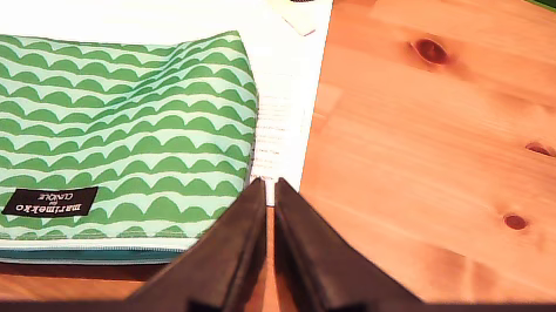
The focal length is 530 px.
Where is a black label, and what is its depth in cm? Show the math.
Position in the image: (27, 202)
Endpoints: (7, 203), (91, 202)
Size in pixels = √((91 - 7)² + (203 - 202)²) = 84 px
Actual size ≈ 4.9 cm
Distance = focal length · actual size / size in pixels = 530 · 4.9 / 84 = 30.9 cm
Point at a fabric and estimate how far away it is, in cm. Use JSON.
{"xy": [150, 126], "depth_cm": 31.2}
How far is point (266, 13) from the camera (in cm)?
46.2
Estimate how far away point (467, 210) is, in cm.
31.7
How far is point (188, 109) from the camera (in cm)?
31.0
